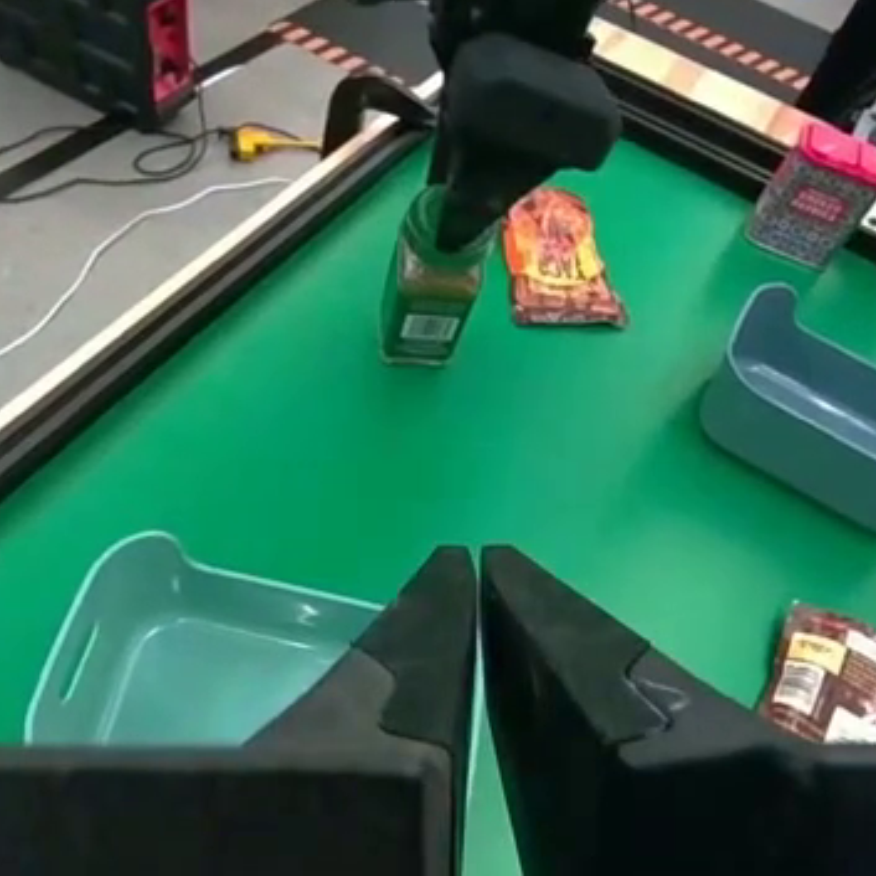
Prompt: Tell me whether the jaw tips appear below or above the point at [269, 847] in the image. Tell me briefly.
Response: In the image, the jaw tips are above the point at [269, 847].

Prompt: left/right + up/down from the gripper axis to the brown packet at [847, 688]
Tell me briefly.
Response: It's 20.0 centimetres to the right and 18.7 centimetres down.

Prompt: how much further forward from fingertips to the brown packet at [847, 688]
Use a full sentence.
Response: The approach depth from the fingertips to the brown packet at [847, 688] is about 22.1 centimetres.

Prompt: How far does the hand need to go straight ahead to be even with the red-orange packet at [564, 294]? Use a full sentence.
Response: Along the gripper's pointing direction, the red-orange packet at [564, 294] lies ahead of the fingertips by 43.1 centimetres.

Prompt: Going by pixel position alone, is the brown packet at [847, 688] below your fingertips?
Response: Yes.

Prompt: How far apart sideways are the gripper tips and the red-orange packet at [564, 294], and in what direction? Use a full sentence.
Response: The arm's lateral step to align the jaws with the red-orange packet at [564, 294] is 9.3 centimetres to the right.

